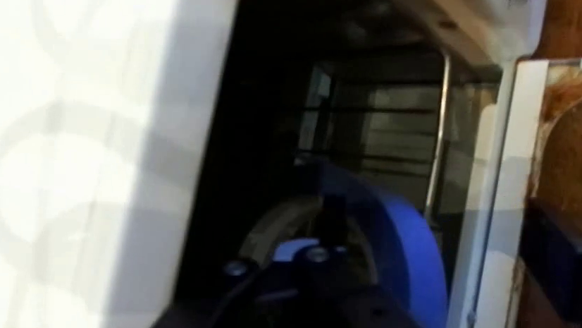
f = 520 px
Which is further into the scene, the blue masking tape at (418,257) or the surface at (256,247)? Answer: the surface at (256,247)
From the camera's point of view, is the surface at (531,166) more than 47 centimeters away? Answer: nope
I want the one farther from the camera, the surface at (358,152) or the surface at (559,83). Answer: the surface at (358,152)
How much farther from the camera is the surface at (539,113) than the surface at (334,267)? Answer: roughly 10.0 centimeters
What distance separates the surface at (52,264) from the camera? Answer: roughly 11.1 centimeters
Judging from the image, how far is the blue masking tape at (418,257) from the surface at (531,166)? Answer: roughly 7.8 centimeters
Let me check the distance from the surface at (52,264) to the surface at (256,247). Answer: roughly 12.7 centimeters
